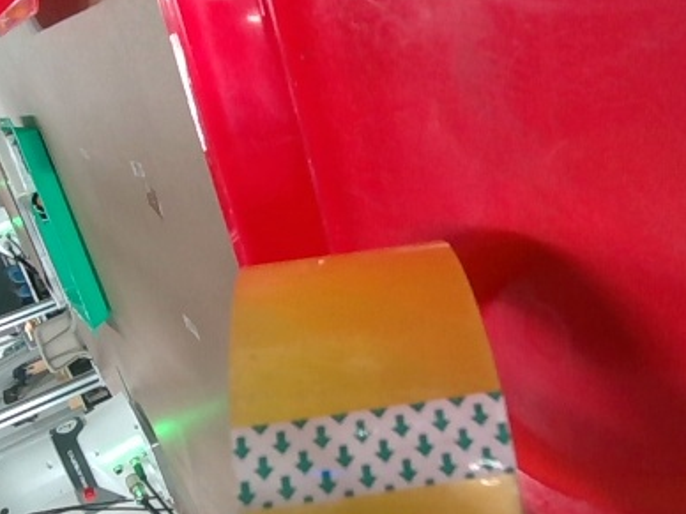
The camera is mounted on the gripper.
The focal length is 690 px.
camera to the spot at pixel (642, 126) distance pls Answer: 12.4 cm
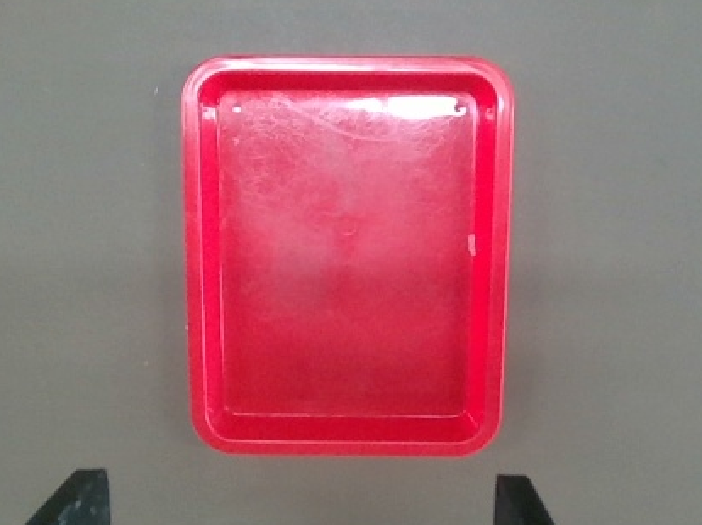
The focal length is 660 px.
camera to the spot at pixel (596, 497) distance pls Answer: 60.1 cm
